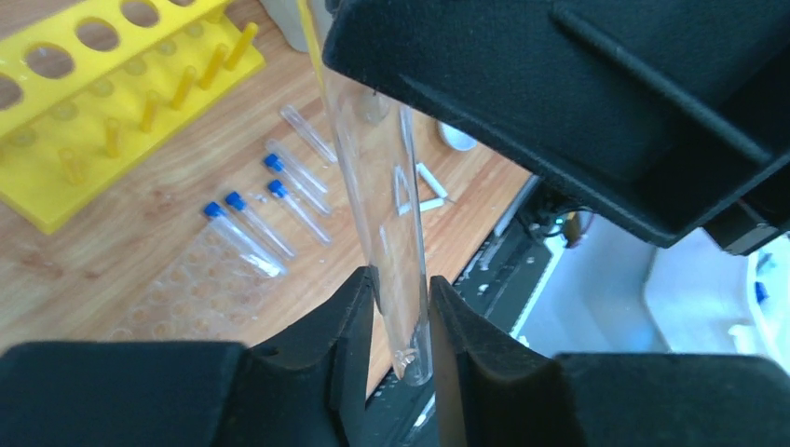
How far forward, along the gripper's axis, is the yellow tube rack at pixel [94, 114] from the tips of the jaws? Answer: 174 millimetres
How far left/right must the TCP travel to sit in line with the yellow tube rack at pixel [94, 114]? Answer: left 237 millimetres
